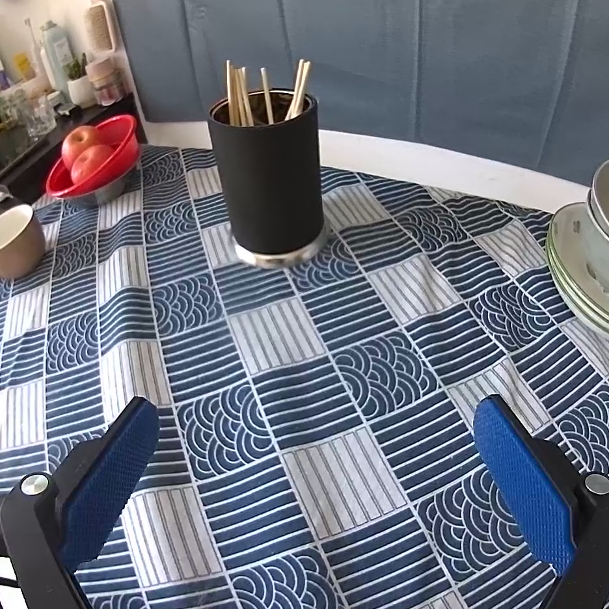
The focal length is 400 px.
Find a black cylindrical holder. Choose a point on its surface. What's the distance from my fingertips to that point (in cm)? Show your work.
Where the fingertips would meet: at (314, 399), depth ≈ 12.9 cm
Black cylindrical holder: at (272, 181), depth ≈ 36.6 cm
Ahead = object depth - fingertip depth = 36.6 - 12.9 = 23.7 cm
Right of the fingertips ≈ -3.7 cm
Down from the fingertips ≈ -13.7 cm
Total distance = sqrt(ahead^2 + right^2 + down^2) = sqrt(23.7^2 + (-3.7)^2 + (-13.7)^2) = 27.6 cm
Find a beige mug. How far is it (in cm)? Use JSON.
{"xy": [10, 244], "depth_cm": 41.2}
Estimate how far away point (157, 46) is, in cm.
62.5
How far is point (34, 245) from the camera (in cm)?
45.3
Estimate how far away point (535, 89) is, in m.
0.438
